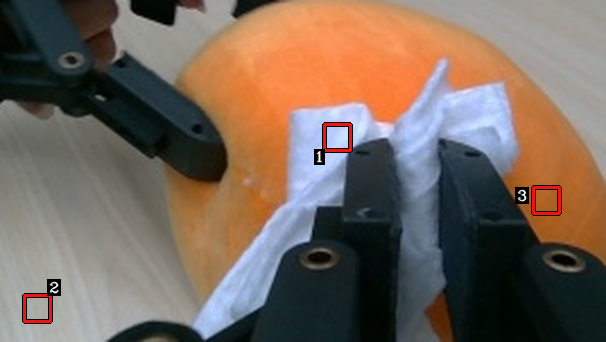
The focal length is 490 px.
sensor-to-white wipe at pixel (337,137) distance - 10 centimeters
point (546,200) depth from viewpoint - 11 centimeters
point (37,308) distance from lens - 22 centimeters
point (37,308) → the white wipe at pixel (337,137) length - 18 centimeters
